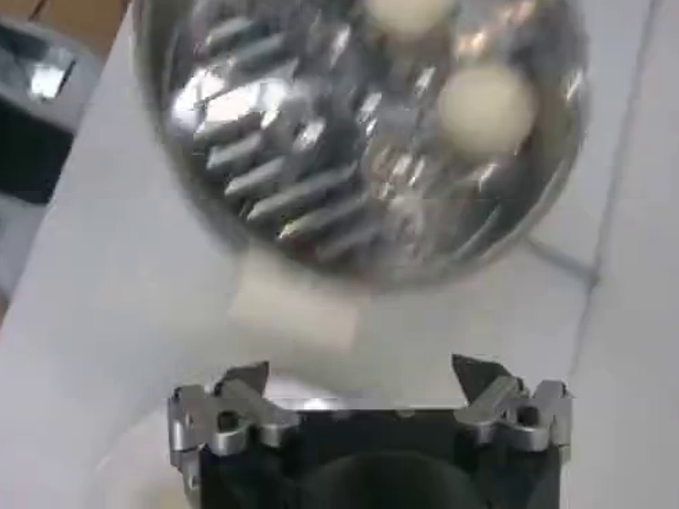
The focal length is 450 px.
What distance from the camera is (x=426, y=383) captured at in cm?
48.6

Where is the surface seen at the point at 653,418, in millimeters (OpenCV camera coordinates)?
(369, 193, 520)

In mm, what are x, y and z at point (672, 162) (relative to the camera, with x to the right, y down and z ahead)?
(421, -116, 563)

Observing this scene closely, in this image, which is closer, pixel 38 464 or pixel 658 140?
pixel 38 464

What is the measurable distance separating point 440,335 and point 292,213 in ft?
0.81

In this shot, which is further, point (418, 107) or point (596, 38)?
point (596, 38)

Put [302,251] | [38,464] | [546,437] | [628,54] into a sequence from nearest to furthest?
[546,437]
[302,251]
[38,464]
[628,54]

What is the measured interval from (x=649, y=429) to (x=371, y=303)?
0.36 m

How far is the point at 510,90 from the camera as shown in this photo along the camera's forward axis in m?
0.32

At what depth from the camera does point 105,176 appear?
0.46 meters

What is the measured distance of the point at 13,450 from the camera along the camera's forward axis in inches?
16.17

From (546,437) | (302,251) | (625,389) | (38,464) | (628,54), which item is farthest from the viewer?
(628,54)

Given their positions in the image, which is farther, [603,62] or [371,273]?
[603,62]

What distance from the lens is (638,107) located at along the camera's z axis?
56.3cm

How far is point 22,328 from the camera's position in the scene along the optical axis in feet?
1.39

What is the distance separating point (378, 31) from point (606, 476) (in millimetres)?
528

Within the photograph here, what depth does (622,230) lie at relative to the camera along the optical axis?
21.34 inches

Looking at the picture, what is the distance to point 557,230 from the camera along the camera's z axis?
0.53m

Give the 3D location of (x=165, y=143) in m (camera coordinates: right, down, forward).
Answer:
(-0.097, -0.062, 0.252)

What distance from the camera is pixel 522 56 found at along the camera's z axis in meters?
0.35

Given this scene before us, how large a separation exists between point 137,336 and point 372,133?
299mm

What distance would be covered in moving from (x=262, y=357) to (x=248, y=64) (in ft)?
0.91

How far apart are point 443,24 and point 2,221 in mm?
922
